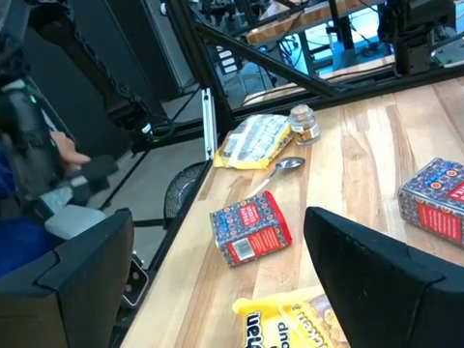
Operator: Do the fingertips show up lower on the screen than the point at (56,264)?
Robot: No.
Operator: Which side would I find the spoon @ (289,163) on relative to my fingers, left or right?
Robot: Right.
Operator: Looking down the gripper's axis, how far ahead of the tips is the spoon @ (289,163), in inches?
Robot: 14.6 in.
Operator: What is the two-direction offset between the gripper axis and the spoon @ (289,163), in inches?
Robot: Right: 5.3 in, then down: 4.2 in.
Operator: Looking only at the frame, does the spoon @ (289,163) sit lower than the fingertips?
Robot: No.
